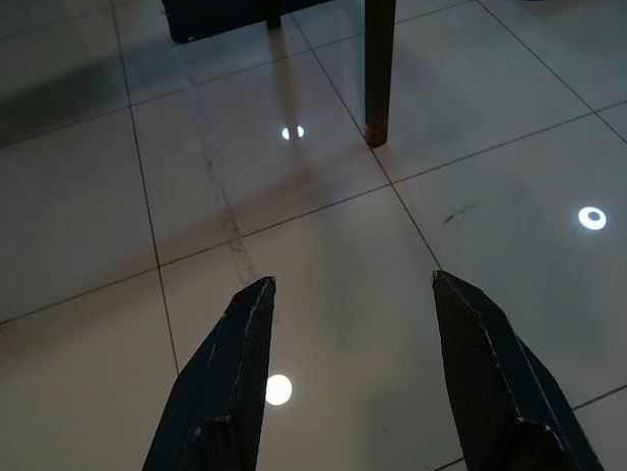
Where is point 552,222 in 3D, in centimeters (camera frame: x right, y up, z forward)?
(50.6, 2.7, 87.0)

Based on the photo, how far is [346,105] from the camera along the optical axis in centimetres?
108.8

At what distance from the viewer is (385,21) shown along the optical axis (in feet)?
2.46

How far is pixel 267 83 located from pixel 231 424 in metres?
1.18

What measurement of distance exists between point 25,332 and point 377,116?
88.3cm

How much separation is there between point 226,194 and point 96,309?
37.3 cm

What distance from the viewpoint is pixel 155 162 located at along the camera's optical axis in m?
1.06

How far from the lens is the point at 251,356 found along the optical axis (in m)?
0.08

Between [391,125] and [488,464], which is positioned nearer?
[488,464]

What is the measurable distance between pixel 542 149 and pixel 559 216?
182 mm

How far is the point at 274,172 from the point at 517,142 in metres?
0.58

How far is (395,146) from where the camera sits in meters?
1.01

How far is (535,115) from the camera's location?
1008 mm

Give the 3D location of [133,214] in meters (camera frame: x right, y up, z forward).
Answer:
(-0.427, 0.049, 0.987)

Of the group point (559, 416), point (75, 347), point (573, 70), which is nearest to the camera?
point (559, 416)

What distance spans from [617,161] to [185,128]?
104.7 centimetres

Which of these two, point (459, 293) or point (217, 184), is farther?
point (217, 184)

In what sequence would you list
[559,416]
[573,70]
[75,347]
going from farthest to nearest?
[573,70] > [75,347] > [559,416]

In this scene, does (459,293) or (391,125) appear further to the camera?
(391,125)

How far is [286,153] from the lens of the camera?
1030mm

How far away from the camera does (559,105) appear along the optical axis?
1.02 m

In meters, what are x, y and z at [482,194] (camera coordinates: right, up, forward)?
(0.374, 0.089, 0.917)

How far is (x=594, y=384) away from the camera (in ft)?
2.35
